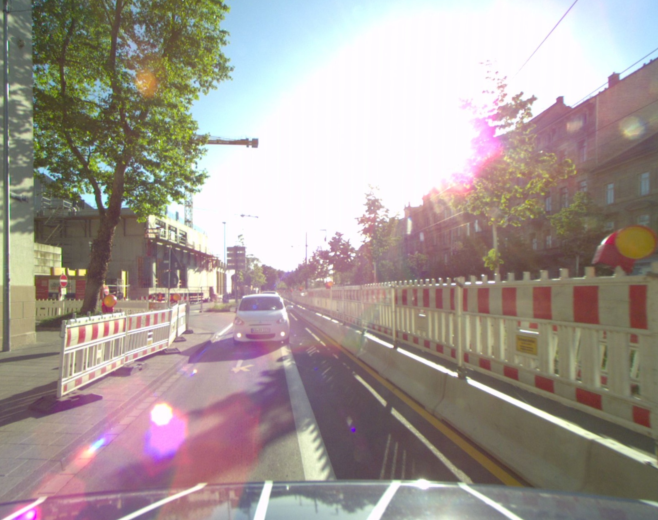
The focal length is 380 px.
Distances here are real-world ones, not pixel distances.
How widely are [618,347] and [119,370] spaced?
6584mm

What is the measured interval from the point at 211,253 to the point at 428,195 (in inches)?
1661

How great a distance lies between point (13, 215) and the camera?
327 inches

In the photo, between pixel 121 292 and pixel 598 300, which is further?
pixel 598 300

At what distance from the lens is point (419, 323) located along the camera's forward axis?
5563 mm

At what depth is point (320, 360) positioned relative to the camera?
8747 mm

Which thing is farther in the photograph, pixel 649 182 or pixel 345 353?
pixel 649 182

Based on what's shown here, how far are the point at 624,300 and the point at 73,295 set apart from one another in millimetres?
33710

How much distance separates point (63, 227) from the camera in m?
37.1

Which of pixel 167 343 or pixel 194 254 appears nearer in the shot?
pixel 167 343

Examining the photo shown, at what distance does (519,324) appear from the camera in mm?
3514

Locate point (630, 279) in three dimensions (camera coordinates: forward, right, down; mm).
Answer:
(35896, 24365, 1884)

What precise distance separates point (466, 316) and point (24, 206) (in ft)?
34.7

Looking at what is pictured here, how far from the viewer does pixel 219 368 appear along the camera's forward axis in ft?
25.7

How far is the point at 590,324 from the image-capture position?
9.18 ft

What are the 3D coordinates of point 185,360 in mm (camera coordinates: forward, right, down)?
(8181, -3394, 2340)

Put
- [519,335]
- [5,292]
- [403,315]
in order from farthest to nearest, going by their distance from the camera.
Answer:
[5,292]
[403,315]
[519,335]

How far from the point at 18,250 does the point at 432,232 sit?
232ft

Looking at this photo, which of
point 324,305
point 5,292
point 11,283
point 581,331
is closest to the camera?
point 581,331

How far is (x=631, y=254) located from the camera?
3157 centimetres

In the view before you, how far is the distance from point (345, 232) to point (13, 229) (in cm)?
2243

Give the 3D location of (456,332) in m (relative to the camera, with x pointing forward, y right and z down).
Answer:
(4.41, 1.35, 0.82)

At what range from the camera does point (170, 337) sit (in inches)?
344
